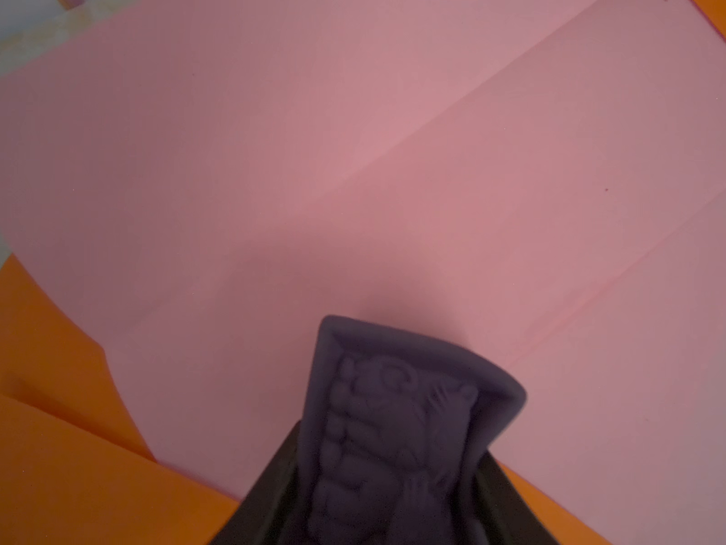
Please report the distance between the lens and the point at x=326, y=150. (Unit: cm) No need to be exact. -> 14
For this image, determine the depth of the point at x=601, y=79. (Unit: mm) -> 129
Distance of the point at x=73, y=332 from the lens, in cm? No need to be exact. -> 14
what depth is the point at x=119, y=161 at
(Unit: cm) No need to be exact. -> 14
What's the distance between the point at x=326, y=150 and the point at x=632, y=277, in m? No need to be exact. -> 0.14
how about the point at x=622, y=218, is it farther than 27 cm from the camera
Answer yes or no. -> no
